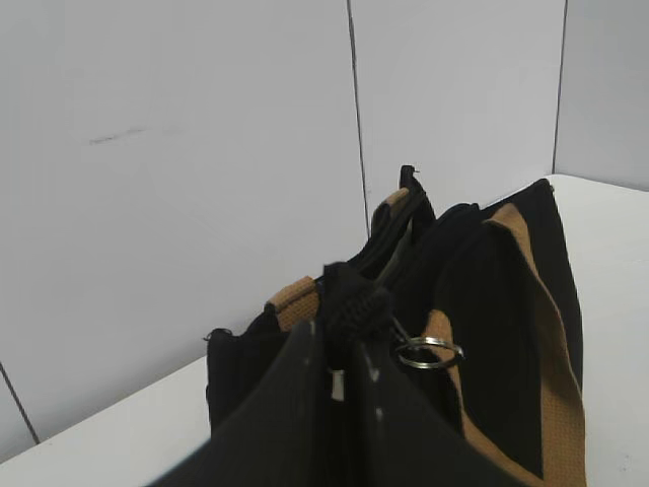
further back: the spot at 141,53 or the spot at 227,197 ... The spot at 227,197
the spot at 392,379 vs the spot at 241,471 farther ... The spot at 392,379
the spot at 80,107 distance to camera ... 15.2 inches
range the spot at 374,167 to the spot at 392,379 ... 20.4 inches
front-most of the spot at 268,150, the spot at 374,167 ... The spot at 268,150
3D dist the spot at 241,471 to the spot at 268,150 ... 17.8 inches
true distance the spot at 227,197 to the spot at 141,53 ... 5.9 inches
